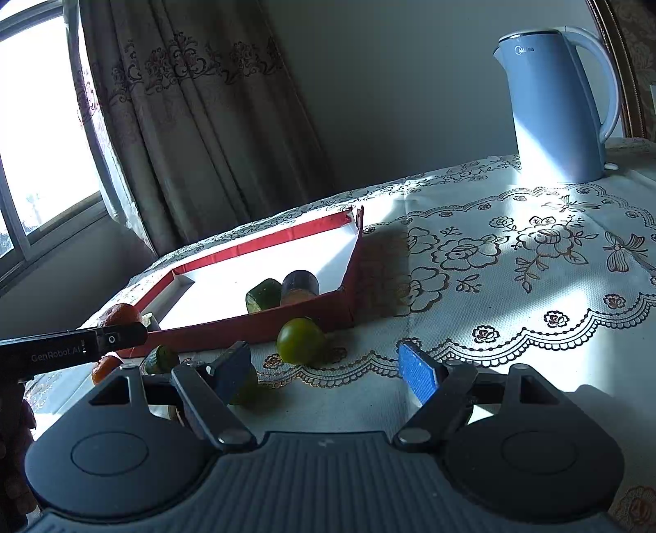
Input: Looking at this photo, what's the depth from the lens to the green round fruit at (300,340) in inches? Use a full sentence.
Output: Looking through the camera, the green round fruit at (300,340) is about 8.2 inches away.
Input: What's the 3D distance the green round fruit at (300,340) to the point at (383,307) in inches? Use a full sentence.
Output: Taking depth into account, the green round fruit at (300,340) and the point at (383,307) are 3.0 inches apart.
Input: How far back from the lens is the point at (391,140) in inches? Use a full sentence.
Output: Relative to the camera, the point at (391,140) sits at a depth of 45.3 inches.
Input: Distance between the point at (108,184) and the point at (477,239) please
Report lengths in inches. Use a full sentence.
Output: As the crow flies, the point at (108,184) to the point at (477,239) is 40.5 inches.
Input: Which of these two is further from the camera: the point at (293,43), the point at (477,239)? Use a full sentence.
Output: When the point at (293,43) and the point at (477,239) are compared by camera distance, the farther is the point at (293,43).
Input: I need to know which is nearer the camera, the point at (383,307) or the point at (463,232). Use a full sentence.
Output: Looking at the point at (383,307) and the point at (463,232), the camera sits closer to the point at (383,307).
